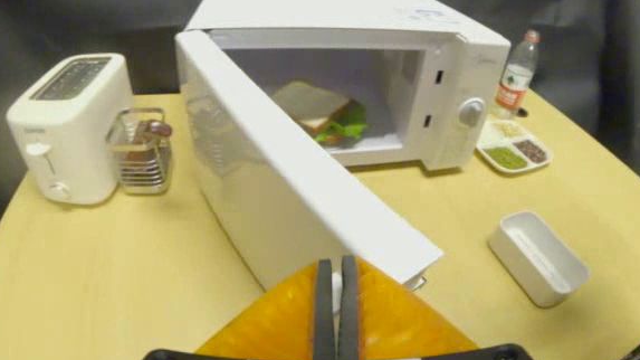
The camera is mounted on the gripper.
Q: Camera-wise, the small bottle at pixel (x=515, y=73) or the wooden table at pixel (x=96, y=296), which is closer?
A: wooden table
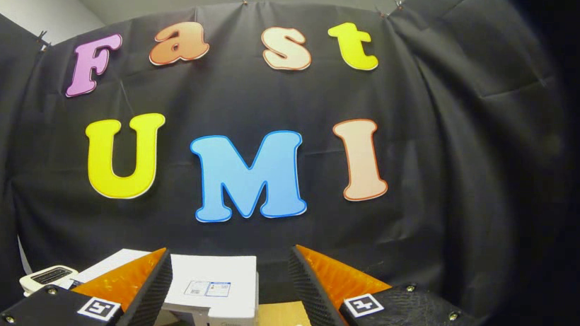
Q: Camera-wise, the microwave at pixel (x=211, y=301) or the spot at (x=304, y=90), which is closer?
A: microwave at pixel (x=211, y=301)
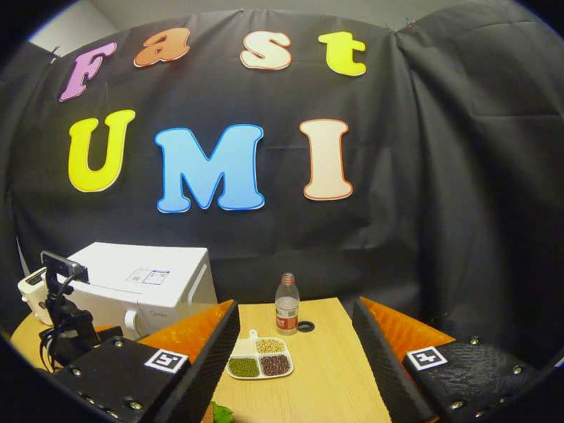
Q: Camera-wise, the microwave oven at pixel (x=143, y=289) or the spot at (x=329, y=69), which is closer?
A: microwave oven at pixel (x=143, y=289)
